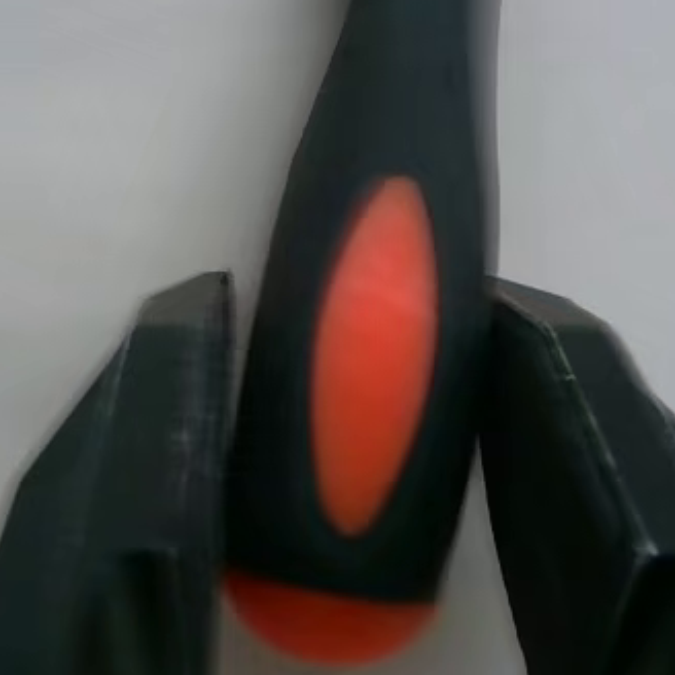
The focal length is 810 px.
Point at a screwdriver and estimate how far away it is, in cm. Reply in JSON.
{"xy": [354, 435], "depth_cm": 7.7}
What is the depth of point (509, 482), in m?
0.078
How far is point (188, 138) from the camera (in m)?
0.105
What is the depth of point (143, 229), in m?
0.103
